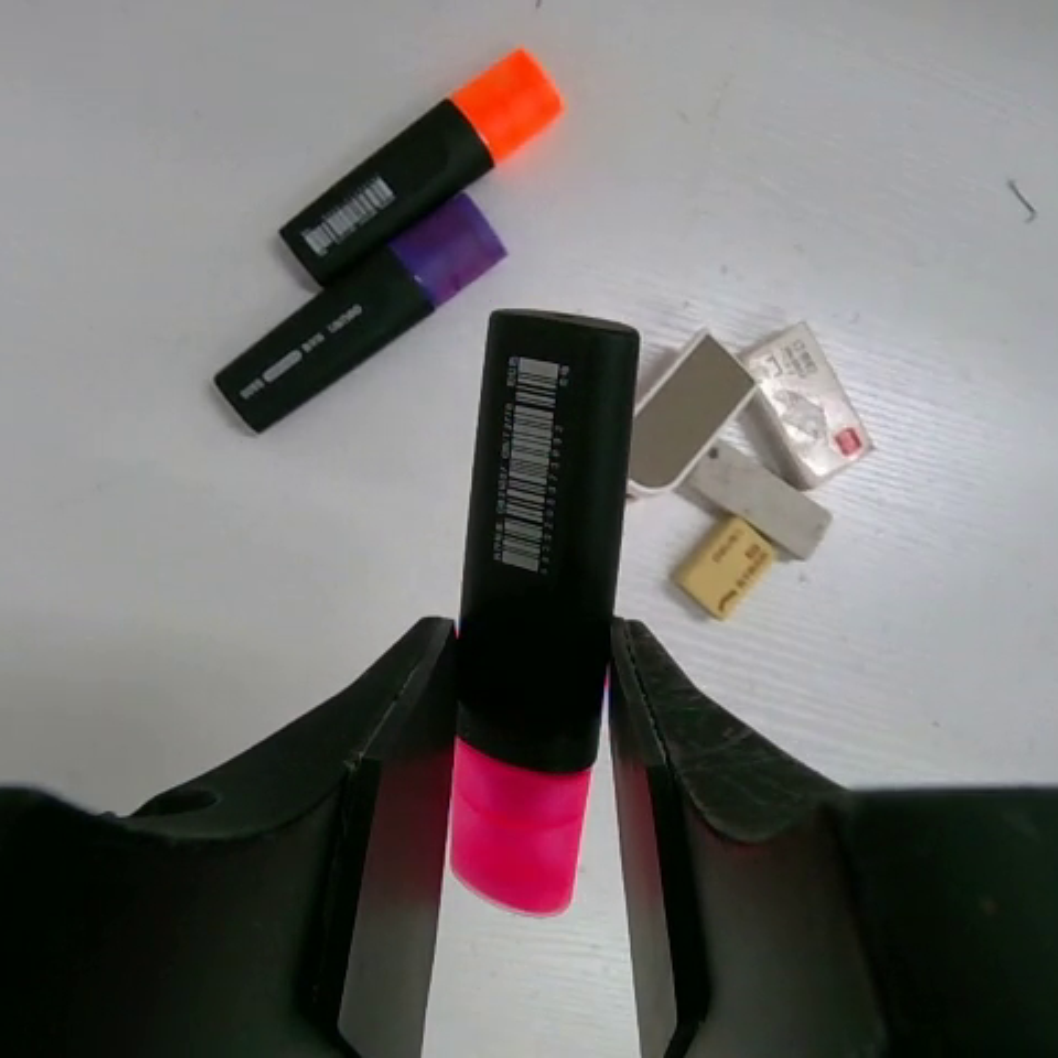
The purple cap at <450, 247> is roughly 3.1 centimeters across.
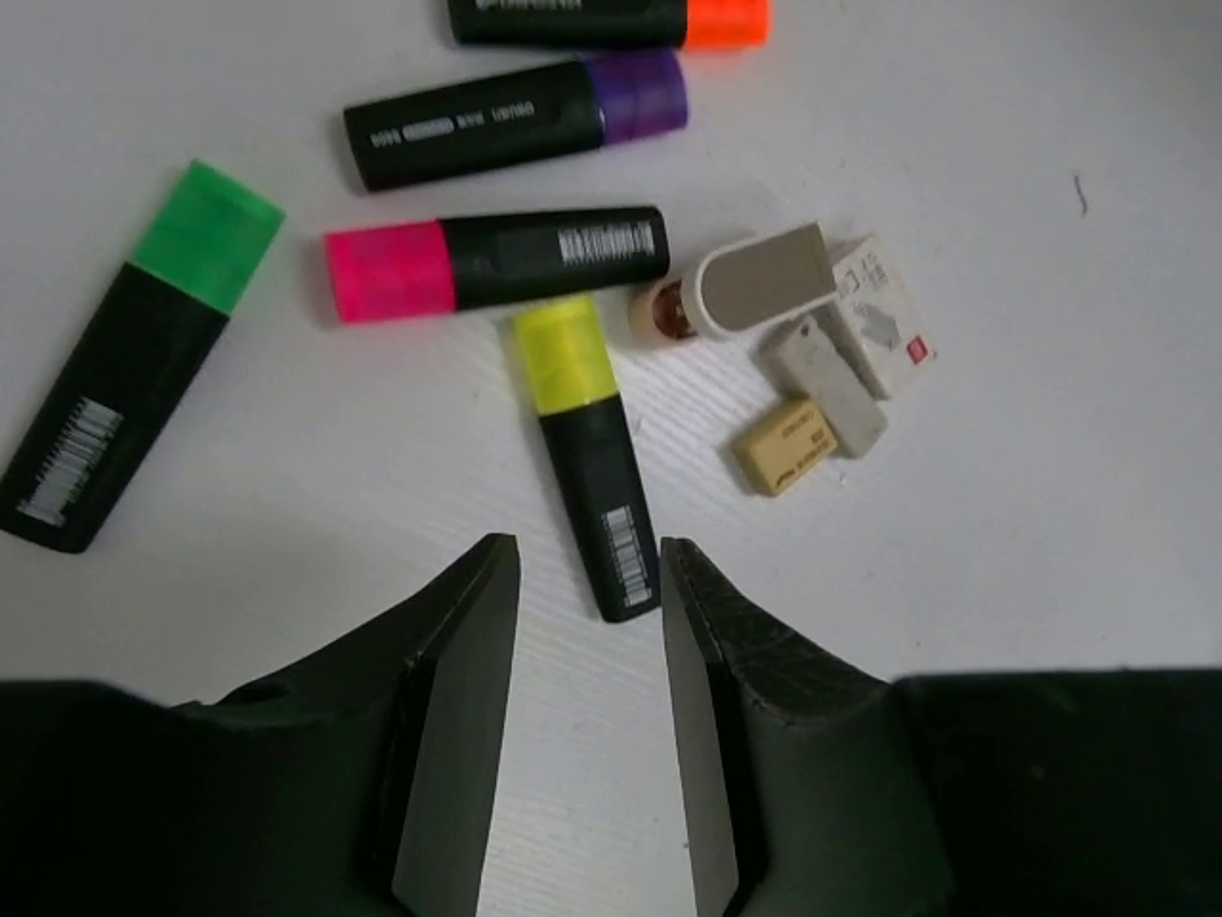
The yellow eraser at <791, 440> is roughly 3.4 centimeters across.
